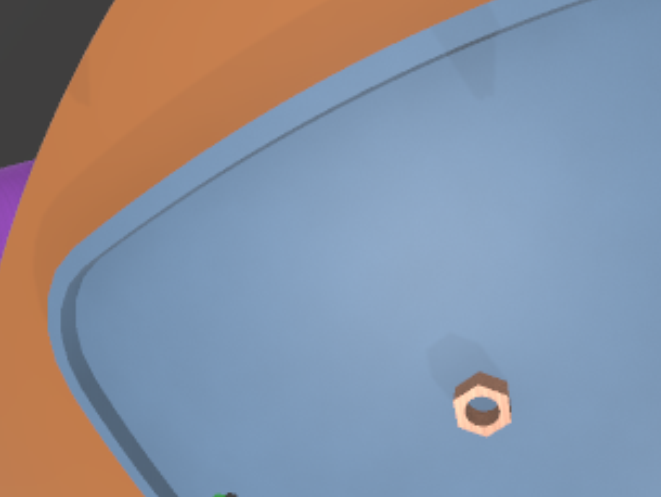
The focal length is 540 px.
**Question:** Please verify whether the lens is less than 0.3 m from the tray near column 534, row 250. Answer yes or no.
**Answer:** Yes.

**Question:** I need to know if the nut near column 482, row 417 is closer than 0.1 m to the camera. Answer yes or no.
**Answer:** No.

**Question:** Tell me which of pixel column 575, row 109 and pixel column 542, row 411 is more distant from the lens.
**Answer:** It's pixel column 542, row 411.

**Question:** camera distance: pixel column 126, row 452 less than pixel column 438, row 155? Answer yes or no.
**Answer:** No.

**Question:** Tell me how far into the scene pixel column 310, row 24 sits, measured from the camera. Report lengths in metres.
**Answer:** About 0.144 m from the camera.

